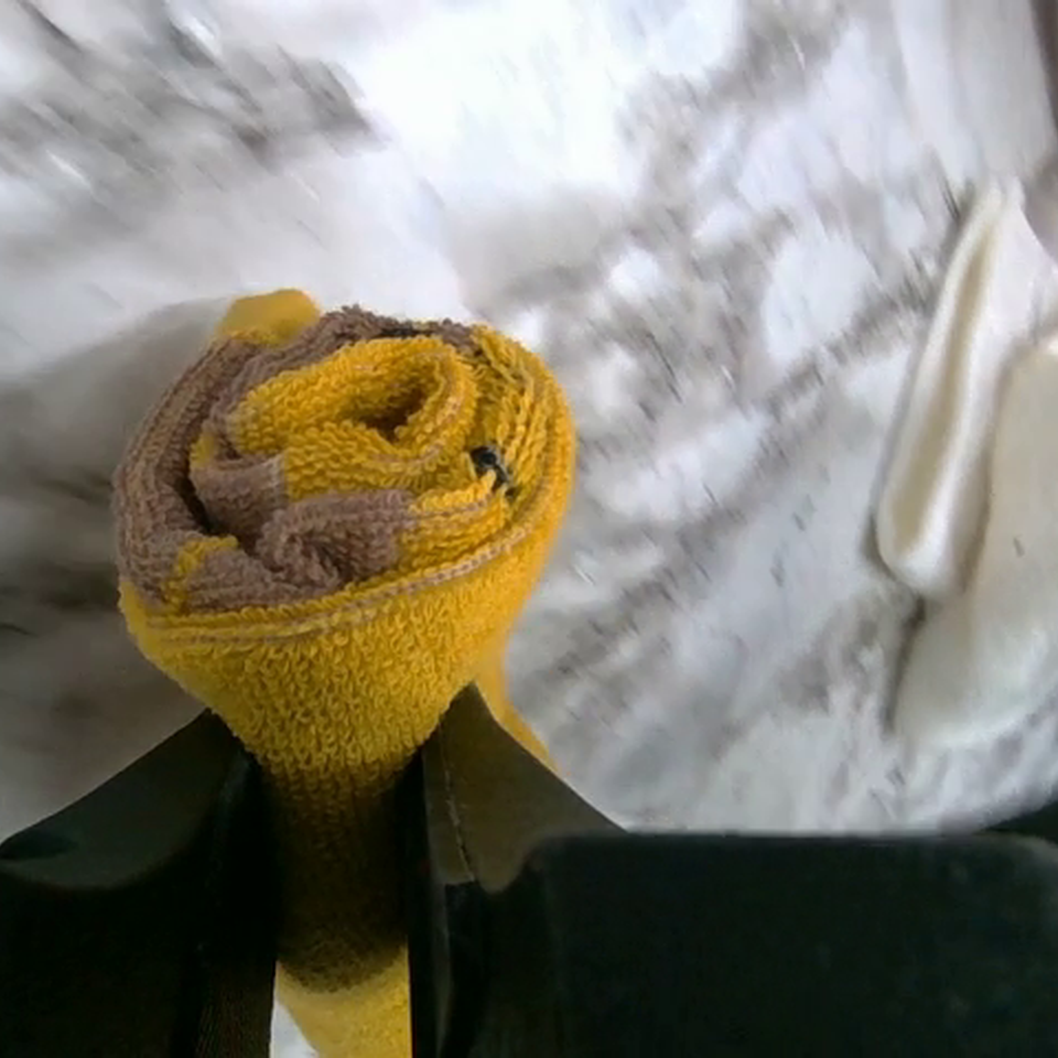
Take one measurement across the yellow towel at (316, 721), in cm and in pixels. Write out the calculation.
Physical size ≈ 8.5 cm
Opposite edges: (285, 1001), (363, 311)
Size in the image = √((363 - 285)² + (1001 - 311)²) = 694 px
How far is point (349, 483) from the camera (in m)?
0.102
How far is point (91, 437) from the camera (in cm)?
14.9
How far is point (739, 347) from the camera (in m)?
0.265
